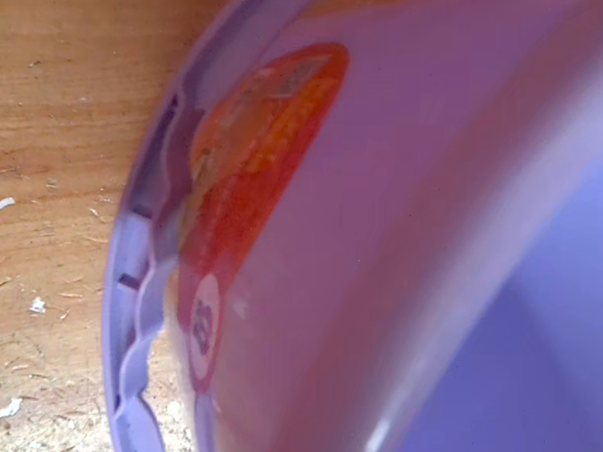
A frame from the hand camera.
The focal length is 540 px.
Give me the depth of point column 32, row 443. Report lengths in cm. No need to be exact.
23 cm
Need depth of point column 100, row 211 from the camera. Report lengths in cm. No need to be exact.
22 cm
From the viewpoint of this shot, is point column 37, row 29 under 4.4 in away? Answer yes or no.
no
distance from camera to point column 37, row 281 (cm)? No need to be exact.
22 cm
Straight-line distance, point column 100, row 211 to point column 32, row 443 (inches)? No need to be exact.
4 in
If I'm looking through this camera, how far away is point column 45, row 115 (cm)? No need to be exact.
21 cm
